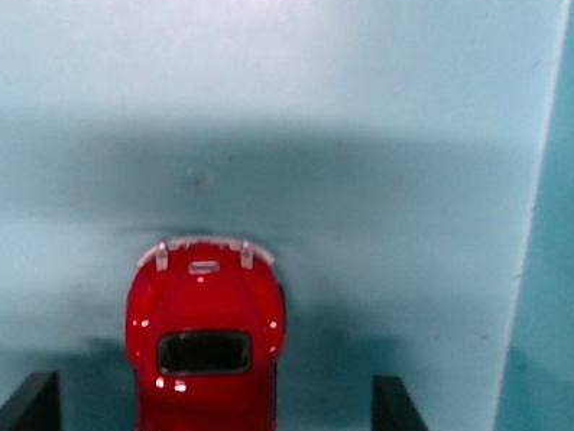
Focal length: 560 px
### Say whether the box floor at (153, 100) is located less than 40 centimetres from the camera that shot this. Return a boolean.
true

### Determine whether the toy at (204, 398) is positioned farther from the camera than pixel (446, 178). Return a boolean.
false

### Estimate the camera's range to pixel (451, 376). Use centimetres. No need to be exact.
20 centimetres

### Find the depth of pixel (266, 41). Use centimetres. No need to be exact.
16 centimetres

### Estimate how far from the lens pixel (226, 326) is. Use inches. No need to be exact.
6 inches

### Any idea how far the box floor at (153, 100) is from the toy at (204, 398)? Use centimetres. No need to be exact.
8 centimetres

